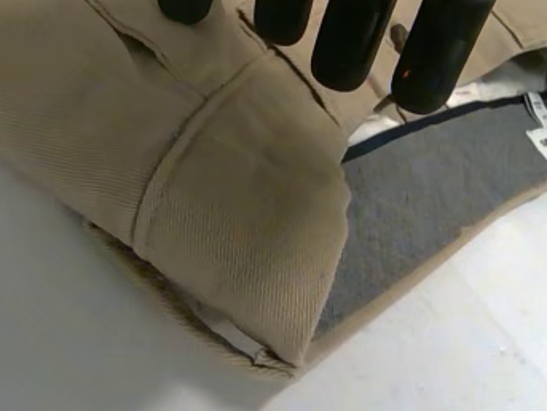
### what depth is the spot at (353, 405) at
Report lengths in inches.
6.3 in

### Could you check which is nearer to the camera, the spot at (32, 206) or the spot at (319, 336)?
the spot at (32, 206)

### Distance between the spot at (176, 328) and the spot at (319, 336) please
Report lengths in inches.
1.6 in

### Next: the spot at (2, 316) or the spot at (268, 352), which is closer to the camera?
the spot at (2, 316)

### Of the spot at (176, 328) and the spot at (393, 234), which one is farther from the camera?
the spot at (393, 234)

